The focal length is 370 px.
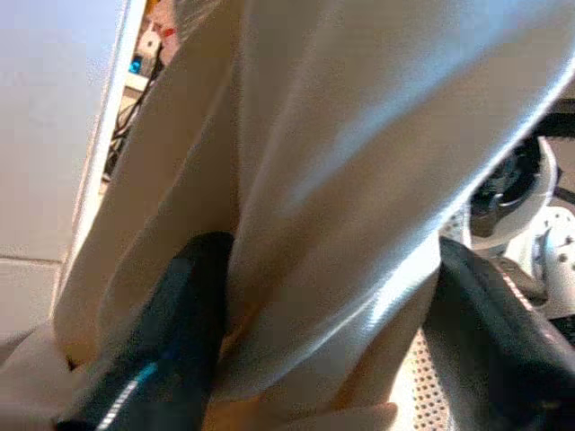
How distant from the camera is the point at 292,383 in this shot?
7.7 cm

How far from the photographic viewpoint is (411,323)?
77 millimetres

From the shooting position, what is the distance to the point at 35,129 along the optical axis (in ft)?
0.81

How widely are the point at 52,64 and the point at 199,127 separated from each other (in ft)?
0.69

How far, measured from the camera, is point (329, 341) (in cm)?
7.3

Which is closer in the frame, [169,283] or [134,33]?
[169,283]

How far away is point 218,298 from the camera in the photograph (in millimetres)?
75

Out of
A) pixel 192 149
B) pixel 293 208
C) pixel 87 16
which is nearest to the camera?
pixel 293 208

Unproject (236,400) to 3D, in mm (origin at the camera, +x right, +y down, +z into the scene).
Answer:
(-12, 40, 79)

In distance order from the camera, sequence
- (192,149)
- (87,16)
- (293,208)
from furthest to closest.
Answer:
1. (87,16)
2. (192,149)
3. (293,208)

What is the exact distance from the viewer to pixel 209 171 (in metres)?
0.09

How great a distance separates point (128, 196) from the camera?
103 millimetres

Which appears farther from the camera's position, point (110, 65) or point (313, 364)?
point (110, 65)

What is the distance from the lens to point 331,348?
74mm

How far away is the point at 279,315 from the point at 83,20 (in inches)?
10.15

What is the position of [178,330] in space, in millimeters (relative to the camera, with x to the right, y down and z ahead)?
(-19, 19, 61)

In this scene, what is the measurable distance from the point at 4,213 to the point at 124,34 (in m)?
0.15

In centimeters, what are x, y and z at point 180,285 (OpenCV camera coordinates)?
(-2.1, 1.3, 6.9)

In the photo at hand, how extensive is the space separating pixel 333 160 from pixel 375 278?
0.02 meters

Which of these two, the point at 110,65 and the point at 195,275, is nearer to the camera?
the point at 195,275

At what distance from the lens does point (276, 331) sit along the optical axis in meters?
0.07

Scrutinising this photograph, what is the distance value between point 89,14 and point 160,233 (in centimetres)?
22.1
